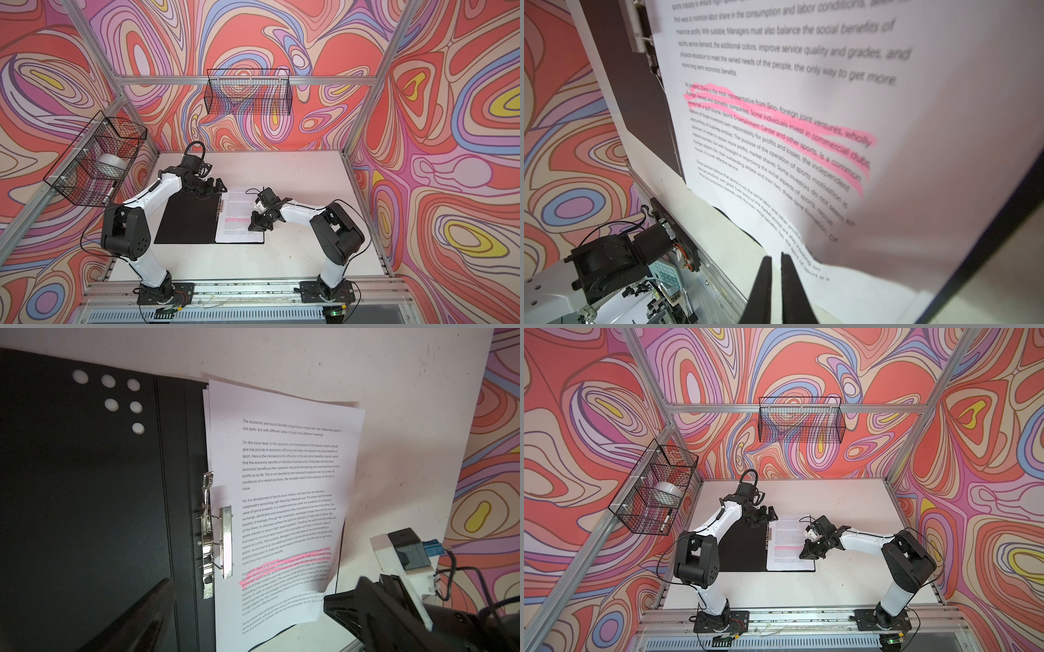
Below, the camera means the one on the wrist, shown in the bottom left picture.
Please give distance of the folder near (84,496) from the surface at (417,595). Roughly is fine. 346 mm
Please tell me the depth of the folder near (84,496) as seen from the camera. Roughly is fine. 135 mm
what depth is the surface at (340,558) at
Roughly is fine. 312 mm
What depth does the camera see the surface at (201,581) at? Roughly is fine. 194 mm
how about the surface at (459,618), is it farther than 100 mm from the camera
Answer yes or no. yes
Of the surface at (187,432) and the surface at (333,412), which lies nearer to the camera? the surface at (187,432)
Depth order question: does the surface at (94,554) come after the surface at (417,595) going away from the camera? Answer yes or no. no
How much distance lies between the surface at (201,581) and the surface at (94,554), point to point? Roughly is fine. 95 mm
